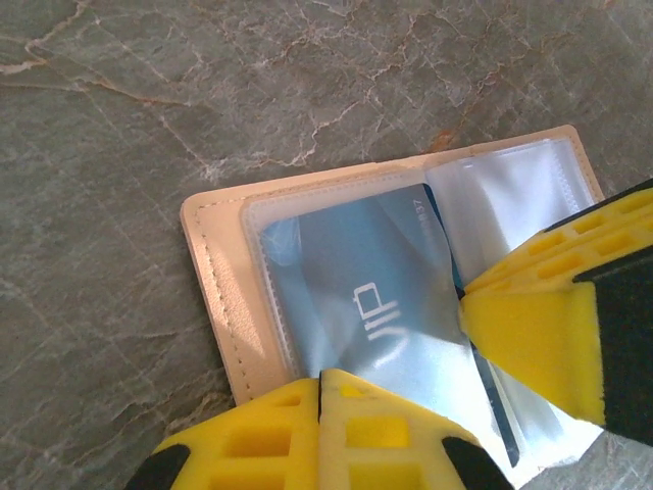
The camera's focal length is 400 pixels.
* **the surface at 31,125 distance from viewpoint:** 9.1 cm
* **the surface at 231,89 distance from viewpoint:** 11.4 cm
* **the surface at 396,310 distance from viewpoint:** 10.8 cm
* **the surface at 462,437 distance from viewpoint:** 6.3 cm
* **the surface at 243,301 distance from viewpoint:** 9.6 cm
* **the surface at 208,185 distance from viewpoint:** 10.5 cm
